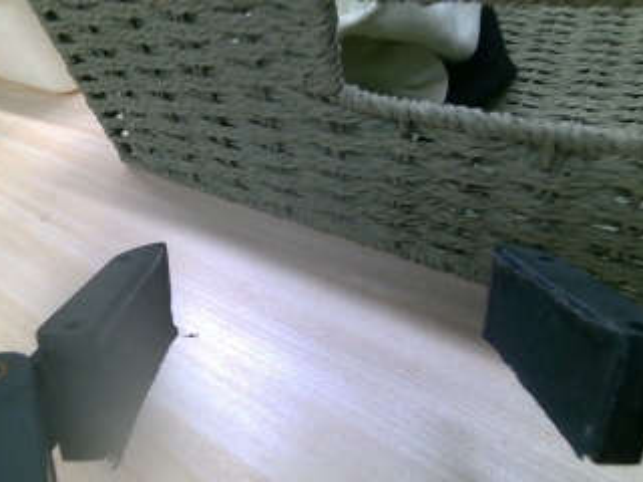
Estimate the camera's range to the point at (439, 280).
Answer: Roughly 173mm
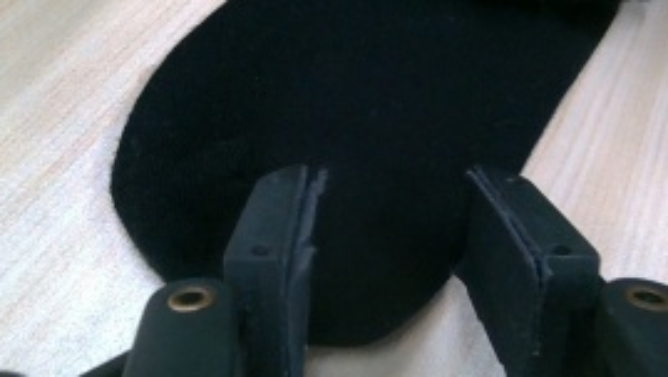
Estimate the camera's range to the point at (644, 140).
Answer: Roughly 145mm
